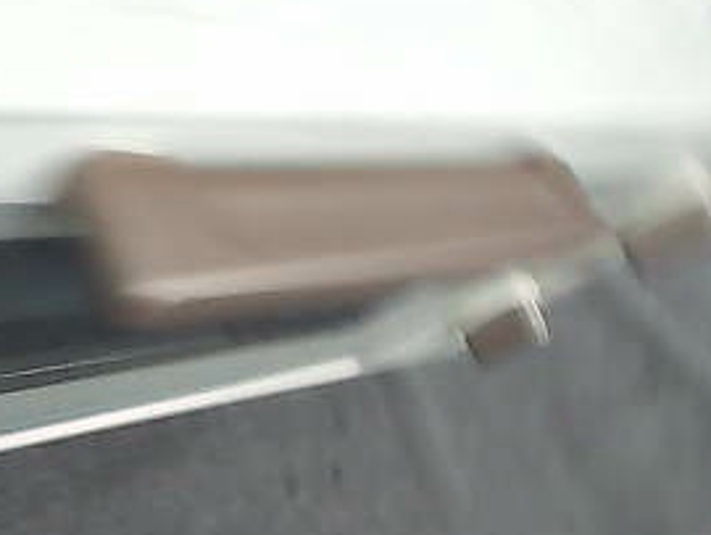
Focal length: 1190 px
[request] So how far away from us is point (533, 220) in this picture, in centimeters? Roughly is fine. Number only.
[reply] 26
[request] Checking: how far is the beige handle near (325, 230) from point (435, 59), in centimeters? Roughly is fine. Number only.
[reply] 5
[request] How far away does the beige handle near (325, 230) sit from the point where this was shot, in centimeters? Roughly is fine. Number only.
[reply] 21
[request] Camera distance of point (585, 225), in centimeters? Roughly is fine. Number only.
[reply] 27
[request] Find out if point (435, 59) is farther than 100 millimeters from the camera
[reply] Yes.
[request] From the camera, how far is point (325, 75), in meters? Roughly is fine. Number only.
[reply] 0.21
